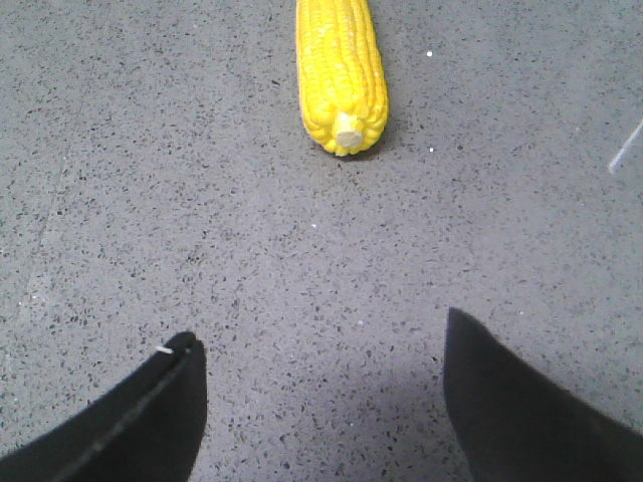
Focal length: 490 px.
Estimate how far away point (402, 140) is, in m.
0.303
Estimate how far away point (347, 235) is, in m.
0.270
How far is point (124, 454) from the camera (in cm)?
7.3
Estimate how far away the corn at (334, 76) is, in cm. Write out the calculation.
Physical span ≈ 4.8 cm
Edges: (298, 79), (383, 74)
Span in pixels = √((383 − 298)² + (79 − 74)²) = 85 px
Distance = focal length × physical span / span in pixels = 490 × 4.8 / 85 = 27.7 cm
